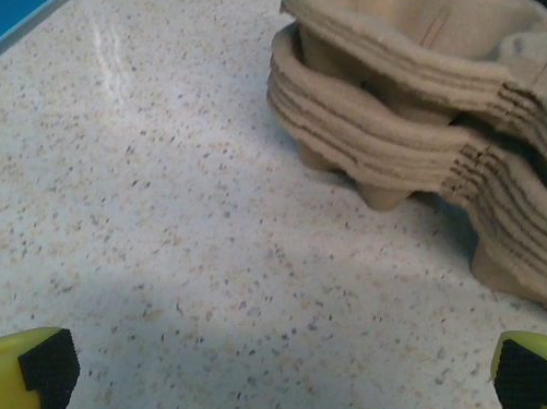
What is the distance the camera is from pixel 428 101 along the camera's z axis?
147 millimetres

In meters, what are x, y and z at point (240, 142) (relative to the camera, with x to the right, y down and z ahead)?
(-0.019, -0.036, 0.247)

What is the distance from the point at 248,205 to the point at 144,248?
0.06m

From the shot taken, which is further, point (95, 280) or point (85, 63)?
point (85, 63)

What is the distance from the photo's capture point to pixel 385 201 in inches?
8.34

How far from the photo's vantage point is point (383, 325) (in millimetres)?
180

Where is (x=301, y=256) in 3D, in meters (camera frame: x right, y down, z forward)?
(0.013, 0.024, 0.199)

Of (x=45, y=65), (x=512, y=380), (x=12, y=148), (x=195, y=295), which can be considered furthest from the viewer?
(x=45, y=65)

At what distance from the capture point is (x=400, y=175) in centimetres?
17.2

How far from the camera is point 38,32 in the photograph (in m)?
0.31

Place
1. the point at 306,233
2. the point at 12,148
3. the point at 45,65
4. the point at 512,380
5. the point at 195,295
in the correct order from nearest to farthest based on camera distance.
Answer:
the point at 512,380
the point at 195,295
the point at 306,233
the point at 12,148
the point at 45,65

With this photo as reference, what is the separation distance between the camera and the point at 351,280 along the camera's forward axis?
7.58 inches

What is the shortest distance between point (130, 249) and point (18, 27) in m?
0.27

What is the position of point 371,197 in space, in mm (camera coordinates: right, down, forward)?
(50, -3, 215)

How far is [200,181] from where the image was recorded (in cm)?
22.5

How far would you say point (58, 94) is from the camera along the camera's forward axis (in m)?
0.26

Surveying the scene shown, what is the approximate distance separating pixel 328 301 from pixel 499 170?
0.09 m

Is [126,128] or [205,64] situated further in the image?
[205,64]

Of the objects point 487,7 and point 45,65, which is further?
point 45,65

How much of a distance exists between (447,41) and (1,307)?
0.23 meters

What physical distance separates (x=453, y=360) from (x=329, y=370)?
52 millimetres

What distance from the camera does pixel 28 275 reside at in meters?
0.18

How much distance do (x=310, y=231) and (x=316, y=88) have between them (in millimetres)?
72
